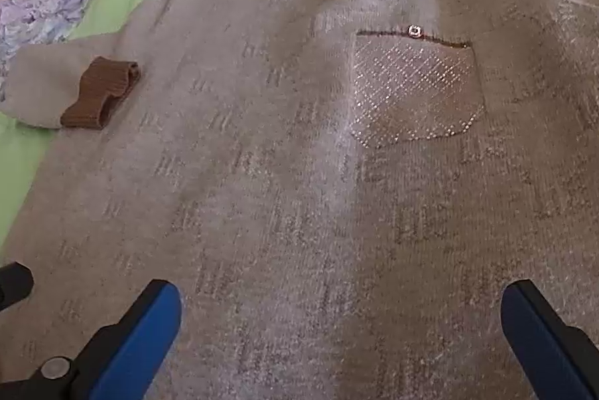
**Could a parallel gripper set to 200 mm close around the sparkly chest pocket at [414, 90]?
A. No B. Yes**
B.

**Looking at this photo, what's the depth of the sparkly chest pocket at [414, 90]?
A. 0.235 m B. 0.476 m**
A.

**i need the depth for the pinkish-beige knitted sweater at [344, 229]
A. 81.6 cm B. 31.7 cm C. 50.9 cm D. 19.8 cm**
D.

